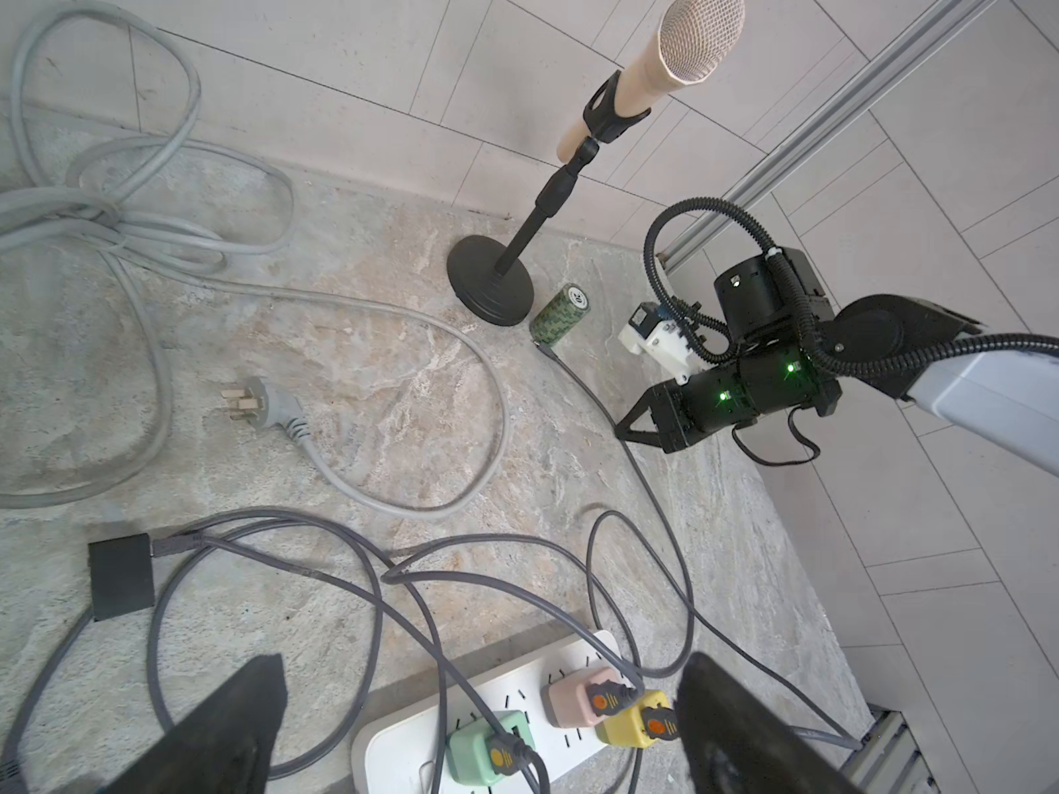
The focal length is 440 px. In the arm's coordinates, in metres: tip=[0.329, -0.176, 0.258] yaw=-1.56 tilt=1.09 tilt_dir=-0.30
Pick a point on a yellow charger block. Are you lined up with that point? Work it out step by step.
Yellow charger block: pixel (619, 732)
Going straight down, the gripper lands at: (280, 690)
Gap right in the image ≈ 0.231 m
Gap up in the image ≈ -0.024 m
Image right, in the arm's axes = (cos(yaw), sin(yaw)) = (cos(-1.56), sin(-1.56)) = (0.011, -1.000)
Image up, in the arm's axes = (-sin(yaw), cos(yaw)) = (1.000, 0.011)
Move = gap right × image right + gap up × image up = 0.231 × (0.011, -1.000) + (-0.024) × (1.000, 0.011) = (-0.021, -0.231) m
New position = tip + move = (0.329, -0.176) + (-0.021, -0.231) = (0.308, -0.407) m
Distance to move = √((-0.021)² + (-0.231)²) = 0.232 m
Lined up (within 0.02 m)? 0.232 ≥ 0.02, so no
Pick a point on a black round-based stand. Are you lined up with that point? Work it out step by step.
Black round-based stand: pixel (495, 293)
Going straight down, the gripper lands at: (280, 690)
Gap right in the image ≈ 0.145 m
Gap up in the image ≈ 0.365 m
Image right, in the arm's axes = (cos(yaw), sin(yaw)) = (cos(-1.56), sin(-1.56)) = (0.011, -1.000)
Image up, in the arm's axes = (-sin(yaw), cos(yaw)) = (1.000, 0.011)
Move = gap right × image right + gap up × image up = 0.145 × (0.011, -1.000) + 0.365 × (1.000, 0.011) = (0.367, -0.141) m
New position = tip + move = (0.329, -0.176) + (0.367, -0.141) = (0.696, -0.317) m
Distance to move = √(0.367² + (-0.141)²) = 0.393 m
Lined up (within 0.02 m)? 0.393 ≥ 0.02, so no
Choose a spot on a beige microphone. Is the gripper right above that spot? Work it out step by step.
Beige microphone: pixel (698, 34)
Going straight down, the gripper lands at: (280, 690)
Gap right in the image ≈ 0.127 m
Gap up in the image ≈ 0.331 m
Image right, in the arm's axes = (cos(yaw), sin(yaw)) = (cos(-1.56), sin(-1.56)) = (0.011, -1.000)
Image up, in the arm's axes = (-sin(yaw), cos(yaw)) = (1.000, 0.011)
Move = gap right × image right + gap up × image up = 0.127 × (0.011, -1.000) + 0.331 × (1.000, 0.011) = (0.332, -0.123) m
New position = tip + move = (0.329, -0.176) + (0.332, -0.123) = (0.661, -0.299) m
Distance to move = √(0.332² + (-0.123)²) = 0.354 m
Lined up (within 0.02 m)? 0.354 ≥ 0.02, so no
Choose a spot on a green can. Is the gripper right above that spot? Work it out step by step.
Green can: pixel (566, 309)
Going straight down, the gripper lands at: (280, 690)
Gap right in the image ≈ 0.211 m
Gap up in the image ≈ 0.340 m
Image right, in the arm's axes = (cos(yaw), sin(yaw)) = (cos(-1.56), sin(-1.56)) = (0.011, -1.000)
Image up, in the arm's axes = (-sin(yaw), cos(yaw)) = (1.000, 0.011)
Move = gap right × image right + gap up × image up = 0.211 × (0.011, -1.000) + 0.340 × (1.000, 0.011) = (0.342, -0.207) m
New position = tip + move = (0.329, -0.176) + (0.342, -0.207) = (0.671, -0.383) m
Distance to move = √(0.342² + (-0.207)²) = 0.400 m
Lined up (within 0.02 m)? 0.400 ≥ 0.02, so no
